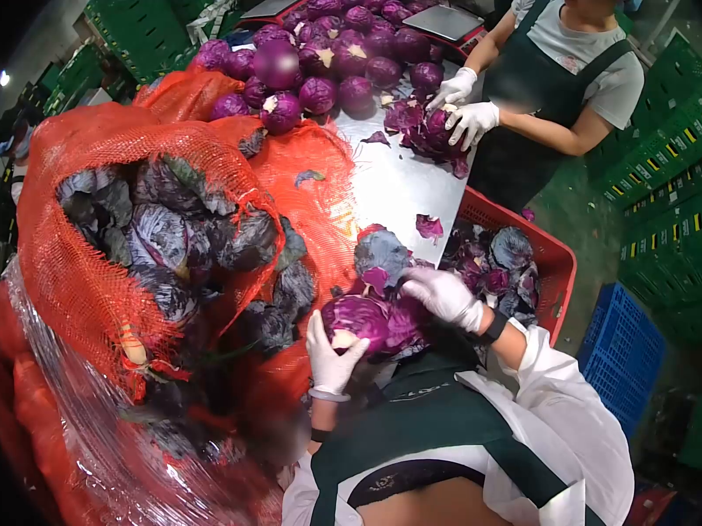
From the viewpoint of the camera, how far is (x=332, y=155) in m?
0.65

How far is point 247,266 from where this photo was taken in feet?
1.36

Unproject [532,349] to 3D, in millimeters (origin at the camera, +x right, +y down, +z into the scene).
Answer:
(266, 130, 317)

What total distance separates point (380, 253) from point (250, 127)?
460 mm

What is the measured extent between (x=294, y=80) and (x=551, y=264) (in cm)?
107.4

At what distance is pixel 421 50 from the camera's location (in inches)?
24.19

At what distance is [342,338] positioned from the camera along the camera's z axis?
438mm

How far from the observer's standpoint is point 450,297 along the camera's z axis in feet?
1.27

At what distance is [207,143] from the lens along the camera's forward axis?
0.30 metres

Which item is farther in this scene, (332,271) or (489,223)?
(489,223)

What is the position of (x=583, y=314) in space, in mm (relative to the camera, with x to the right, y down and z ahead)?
(1434, 330, 1190)

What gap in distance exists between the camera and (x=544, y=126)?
1.440ft

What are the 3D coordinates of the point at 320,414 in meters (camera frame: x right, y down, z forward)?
(-0.053, 0.243, 0.381)

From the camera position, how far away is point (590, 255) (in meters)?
1.26

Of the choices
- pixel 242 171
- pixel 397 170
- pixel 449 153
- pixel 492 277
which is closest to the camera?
pixel 242 171

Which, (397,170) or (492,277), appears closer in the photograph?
(397,170)

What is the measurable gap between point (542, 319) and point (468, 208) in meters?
0.52

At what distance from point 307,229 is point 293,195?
10.3 centimetres

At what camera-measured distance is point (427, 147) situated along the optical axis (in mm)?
590

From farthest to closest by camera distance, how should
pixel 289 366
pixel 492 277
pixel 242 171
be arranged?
pixel 492 277, pixel 289 366, pixel 242 171

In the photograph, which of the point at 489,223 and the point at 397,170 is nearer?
the point at 397,170

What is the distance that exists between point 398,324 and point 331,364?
0.521 ft

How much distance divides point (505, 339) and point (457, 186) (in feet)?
1.34
